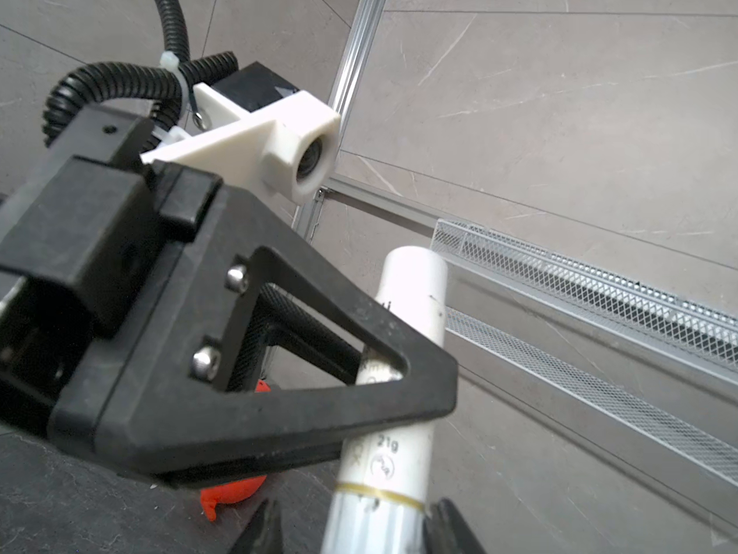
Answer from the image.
What's the depth to the white glue stick? I need it in millimeters. 93 millimeters
How far left/right must the TCP travel to sit in line with the white glue stick? I need it in millimeters. Right 5 millimeters
